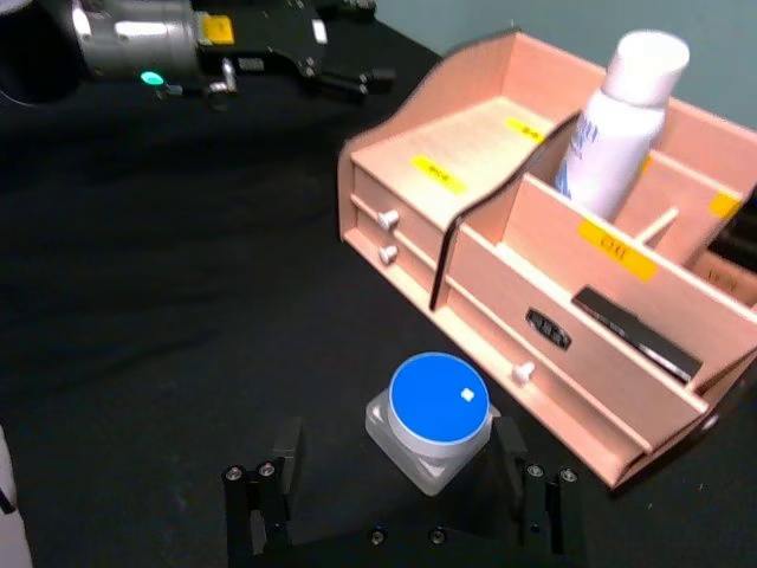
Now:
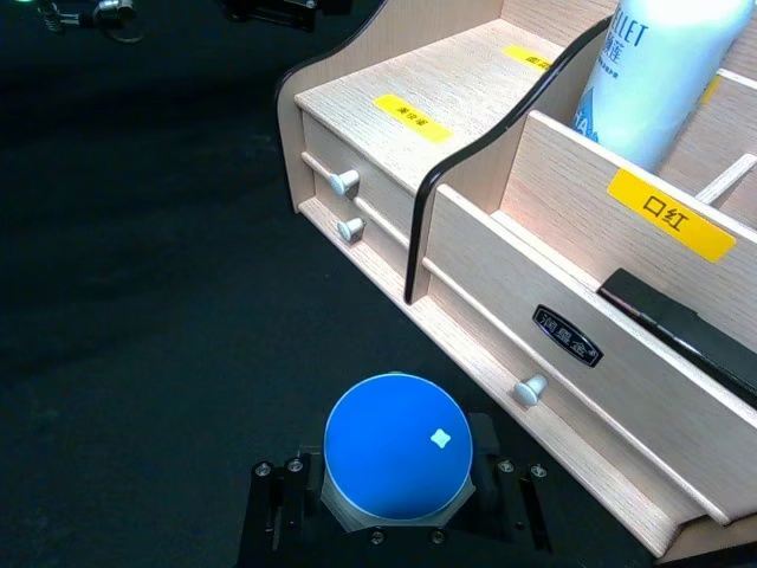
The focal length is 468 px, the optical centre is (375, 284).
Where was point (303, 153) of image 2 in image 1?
[352, 195]
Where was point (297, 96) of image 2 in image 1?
[352, 155]
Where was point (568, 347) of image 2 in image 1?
[549, 337]
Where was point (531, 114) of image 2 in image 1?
[525, 176]
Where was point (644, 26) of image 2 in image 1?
[596, 130]
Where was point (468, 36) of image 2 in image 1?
[477, 109]
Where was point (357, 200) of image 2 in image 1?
[396, 233]
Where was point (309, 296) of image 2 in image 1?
[355, 304]
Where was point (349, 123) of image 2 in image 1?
[393, 177]
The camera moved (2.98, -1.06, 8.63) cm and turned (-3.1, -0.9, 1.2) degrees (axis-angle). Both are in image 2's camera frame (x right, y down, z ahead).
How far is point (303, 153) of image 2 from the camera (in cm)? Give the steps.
In image 1: (352, 195)
Lens distortion: small
With the camera's turn undone = (352, 195) rotated by (3.1, 0.9, -1.2) degrees = (357, 169)
Parallax in x = 357 − 303 = 54 px
Pixels from centre = 357 − 375 = -18 px
Depth = (focal length × move right − pixels from centre × move ahead) / parallax = (468 × 2.98 − (-18) × 8.63) / 54 = (1394.64 − (-155.34)) / 54 = 1549.98 / 54 = 28.7 cm
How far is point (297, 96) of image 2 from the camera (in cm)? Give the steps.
In image 1: (352, 155)
Lens distortion: small
With the camera's turn undone = (352, 155) rotated by (3.1, 0.9, -1.2) degrees = (356, 128)
Parallax in x = 356 − 297 = 59 px
Pixels from centre = 356 − 375 = -19 px
Depth = (focal length × move right − pixels from centre × move ahead) / parallax = (468 × 2.98 − (-19) × 8.63) / 59 = (1394.64 − (-163.97)) / 59 = 1558.61 / 59 = 26.4 cm
